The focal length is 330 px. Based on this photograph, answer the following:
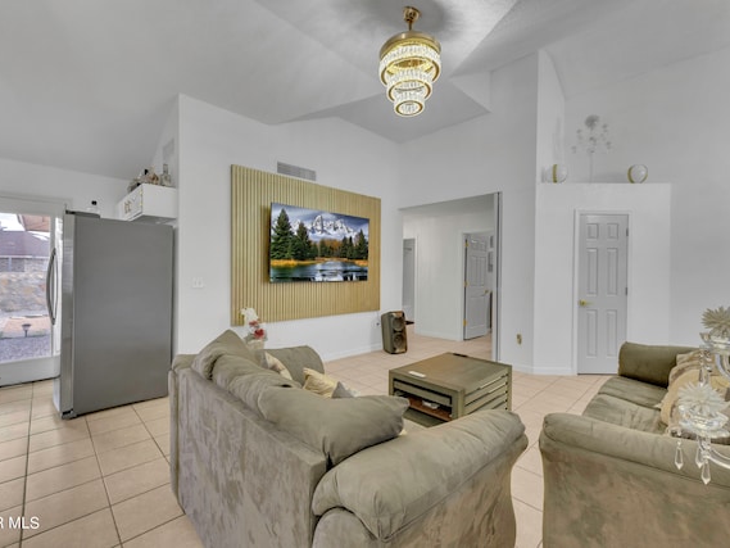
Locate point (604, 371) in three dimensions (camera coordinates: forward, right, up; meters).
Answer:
(4.14, 2.96, -1.21)

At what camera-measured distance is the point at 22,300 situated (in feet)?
11.8

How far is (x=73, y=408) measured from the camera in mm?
2820

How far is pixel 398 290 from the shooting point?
5696 mm

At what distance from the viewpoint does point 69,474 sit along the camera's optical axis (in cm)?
207

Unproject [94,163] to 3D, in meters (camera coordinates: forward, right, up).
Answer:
(3.94, -3.26, 1.33)

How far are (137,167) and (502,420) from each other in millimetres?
4982

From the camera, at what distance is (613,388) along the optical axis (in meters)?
2.35

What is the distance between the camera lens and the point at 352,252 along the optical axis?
4826 millimetres

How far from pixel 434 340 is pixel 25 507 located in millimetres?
5522

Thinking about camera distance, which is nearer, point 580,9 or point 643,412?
point 643,412

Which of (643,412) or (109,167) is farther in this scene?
(109,167)

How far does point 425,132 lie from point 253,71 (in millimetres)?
2900

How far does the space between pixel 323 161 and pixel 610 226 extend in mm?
3771

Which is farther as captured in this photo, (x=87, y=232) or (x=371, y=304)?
(x=371, y=304)

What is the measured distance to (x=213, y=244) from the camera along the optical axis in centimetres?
356

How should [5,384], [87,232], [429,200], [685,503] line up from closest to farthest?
[685,503] → [87,232] → [5,384] → [429,200]

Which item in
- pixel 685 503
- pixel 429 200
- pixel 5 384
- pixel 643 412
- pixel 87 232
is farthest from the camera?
pixel 429 200

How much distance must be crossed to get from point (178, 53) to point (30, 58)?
3.68 ft

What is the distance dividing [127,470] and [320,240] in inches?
119

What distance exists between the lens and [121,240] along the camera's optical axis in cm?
307

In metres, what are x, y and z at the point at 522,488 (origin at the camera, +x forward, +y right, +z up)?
(1.98, 0.94, -1.28)

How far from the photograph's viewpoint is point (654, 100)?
14.1 ft
